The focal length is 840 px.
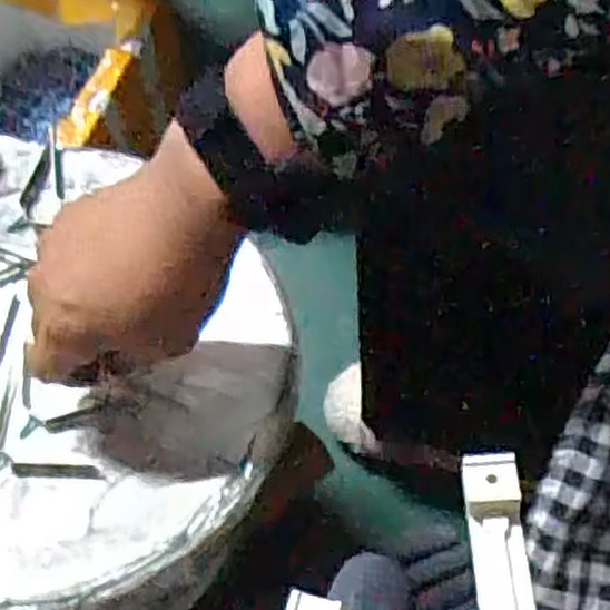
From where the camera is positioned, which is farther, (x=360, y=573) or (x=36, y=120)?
(x=36, y=120)

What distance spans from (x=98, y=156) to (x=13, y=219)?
0.197 ft

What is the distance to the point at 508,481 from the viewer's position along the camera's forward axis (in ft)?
0.712

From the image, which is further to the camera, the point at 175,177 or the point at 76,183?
the point at 76,183

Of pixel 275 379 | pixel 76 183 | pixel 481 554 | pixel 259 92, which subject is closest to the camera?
pixel 481 554

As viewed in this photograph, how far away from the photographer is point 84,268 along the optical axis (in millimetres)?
339

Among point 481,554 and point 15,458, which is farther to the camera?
point 15,458

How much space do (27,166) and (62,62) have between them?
1.104 ft

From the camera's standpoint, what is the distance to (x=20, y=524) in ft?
1.252

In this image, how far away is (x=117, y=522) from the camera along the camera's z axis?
37.9cm

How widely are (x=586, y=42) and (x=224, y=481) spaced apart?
0.758ft

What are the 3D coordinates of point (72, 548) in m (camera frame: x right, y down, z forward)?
(-0.107, 0.112, 0.374)

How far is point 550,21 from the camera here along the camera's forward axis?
0.287 meters

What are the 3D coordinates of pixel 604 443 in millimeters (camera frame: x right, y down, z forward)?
(134, 63, 377)

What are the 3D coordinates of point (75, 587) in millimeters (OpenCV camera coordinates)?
(-103, 126, 361)

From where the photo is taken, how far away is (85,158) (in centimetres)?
47.9

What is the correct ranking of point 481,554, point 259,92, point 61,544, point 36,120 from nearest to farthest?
1. point 481,554
2. point 259,92
3. point 61,544
4. point 36,120

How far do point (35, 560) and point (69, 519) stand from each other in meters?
0.024

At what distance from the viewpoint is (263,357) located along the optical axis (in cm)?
42.2

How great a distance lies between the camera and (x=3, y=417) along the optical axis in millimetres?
404

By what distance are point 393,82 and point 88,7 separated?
49.6cm

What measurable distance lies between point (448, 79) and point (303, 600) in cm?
18.4

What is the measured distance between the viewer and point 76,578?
0.364 m
